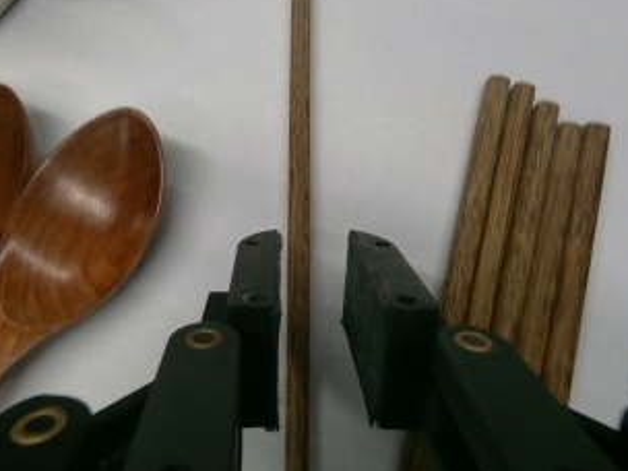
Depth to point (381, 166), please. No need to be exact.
It's roughly 14 cm from the lens.
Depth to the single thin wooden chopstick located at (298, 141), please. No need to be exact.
It's roughly 14 cm from the lens.
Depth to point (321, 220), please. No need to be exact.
It's roughly 13 cm from the lens.
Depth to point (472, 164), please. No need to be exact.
It's roughly 14 cm from the lens.
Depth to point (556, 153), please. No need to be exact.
It's roughly 14 cm from the lens.
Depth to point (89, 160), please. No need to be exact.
It's roughly 13 cm from the lens.
